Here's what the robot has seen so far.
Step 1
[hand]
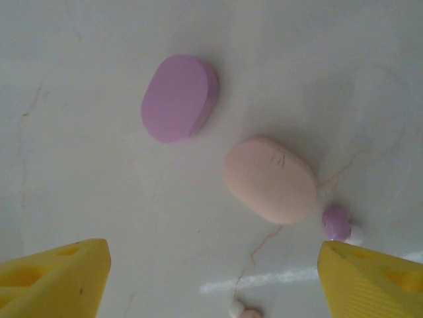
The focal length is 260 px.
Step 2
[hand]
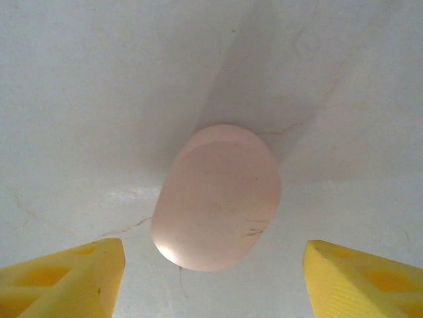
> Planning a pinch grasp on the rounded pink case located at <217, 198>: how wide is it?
around 4.2 cm
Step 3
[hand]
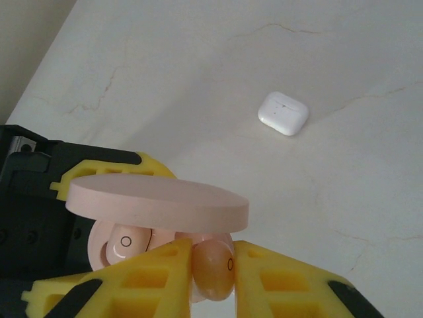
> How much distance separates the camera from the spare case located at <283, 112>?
around 32.3 cm
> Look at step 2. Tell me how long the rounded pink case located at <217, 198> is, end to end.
around 6.0 cm
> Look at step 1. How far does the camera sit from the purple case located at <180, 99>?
around 16.1 cm
